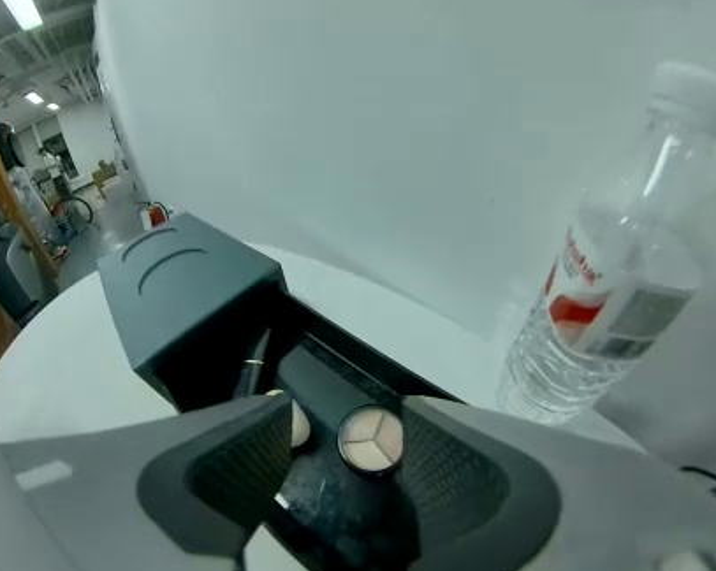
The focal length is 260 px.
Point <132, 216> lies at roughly 98.3 in from the camera.
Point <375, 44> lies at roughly 6.0 in from the camera.
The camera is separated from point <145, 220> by 59.8 in.
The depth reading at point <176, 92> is 17.9 in.
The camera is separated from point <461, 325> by 10.0 in.
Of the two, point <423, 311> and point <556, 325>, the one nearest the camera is point <556, 325>.
